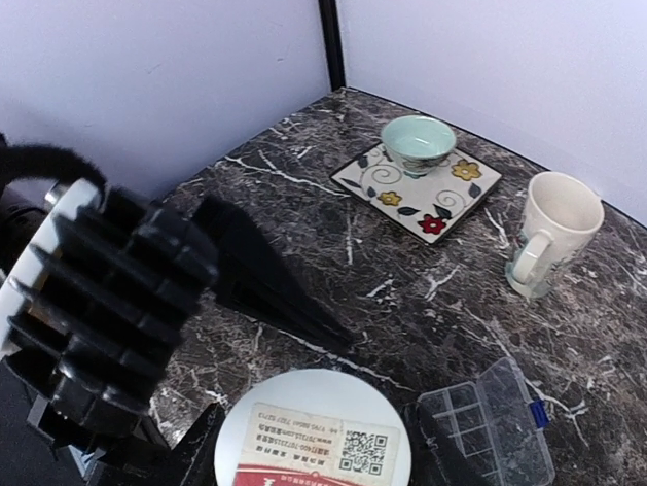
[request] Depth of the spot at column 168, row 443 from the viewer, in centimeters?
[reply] 32.9
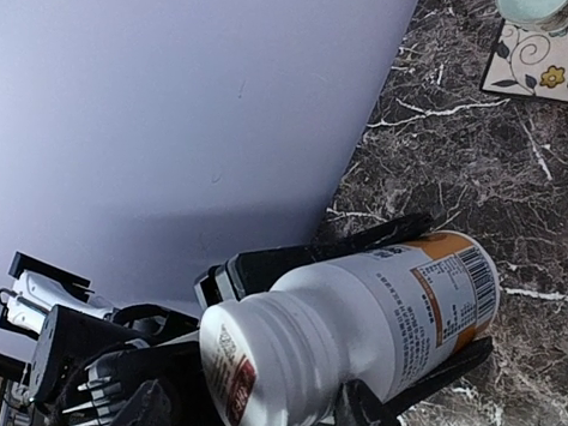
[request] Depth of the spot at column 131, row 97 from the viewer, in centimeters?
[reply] 57.4
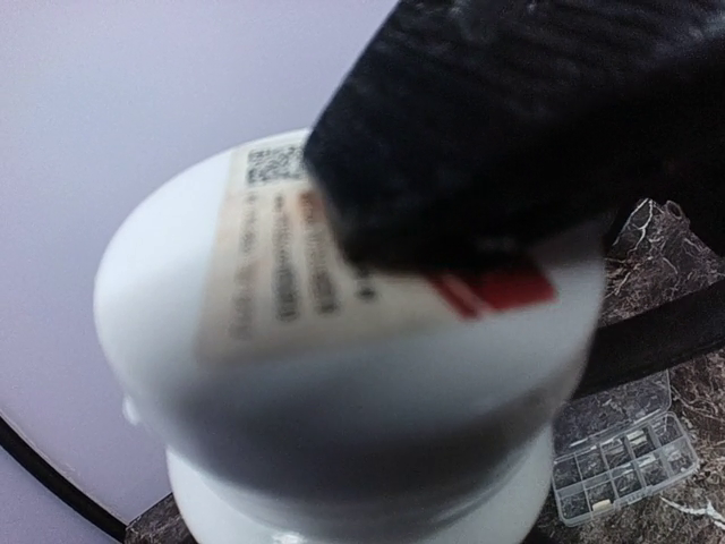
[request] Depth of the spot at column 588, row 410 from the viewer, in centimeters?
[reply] 32.6
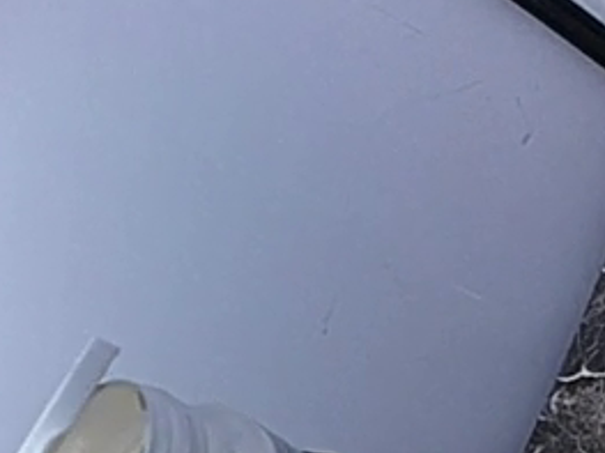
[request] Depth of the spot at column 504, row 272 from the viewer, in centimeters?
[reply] 76.7
